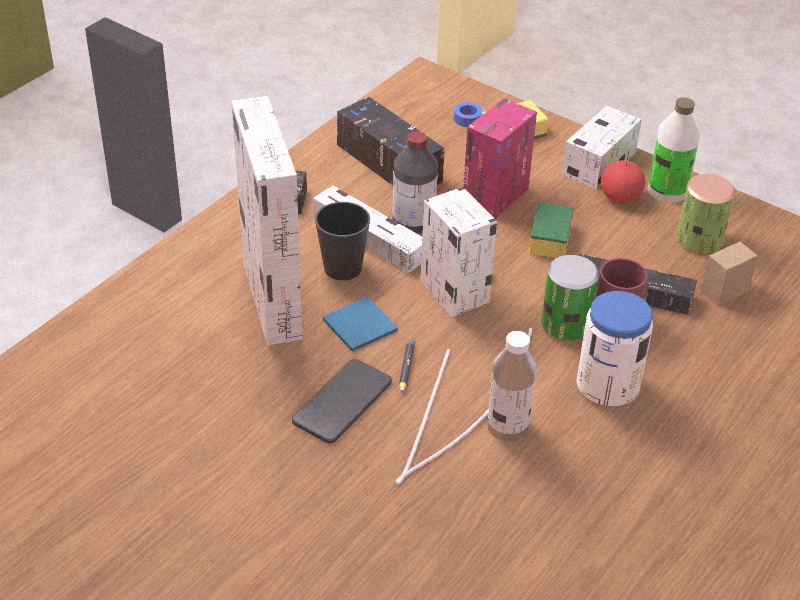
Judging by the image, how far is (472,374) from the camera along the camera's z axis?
190.2 centimetres

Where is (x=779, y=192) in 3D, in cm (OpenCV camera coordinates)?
(108.3, -30.7, 379.2)

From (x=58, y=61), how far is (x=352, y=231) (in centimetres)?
246.1

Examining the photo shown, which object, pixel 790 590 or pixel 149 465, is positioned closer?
pixel 790 590

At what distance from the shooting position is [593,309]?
1793 mm

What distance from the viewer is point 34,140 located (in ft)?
12.761

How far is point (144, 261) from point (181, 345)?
0.660ft

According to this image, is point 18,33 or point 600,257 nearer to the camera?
point 600,257

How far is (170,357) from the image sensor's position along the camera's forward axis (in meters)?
1.912

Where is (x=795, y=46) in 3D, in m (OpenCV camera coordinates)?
(1.303, -0.835, 4.378)

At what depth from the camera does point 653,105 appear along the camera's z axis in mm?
4102

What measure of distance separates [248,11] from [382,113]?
92.48 inches

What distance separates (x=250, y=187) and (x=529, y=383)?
46.3 centimetres

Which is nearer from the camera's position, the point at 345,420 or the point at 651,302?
the point at 345,420

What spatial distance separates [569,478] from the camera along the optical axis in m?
1.764

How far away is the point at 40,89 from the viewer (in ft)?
13.404

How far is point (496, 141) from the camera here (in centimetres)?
206.3
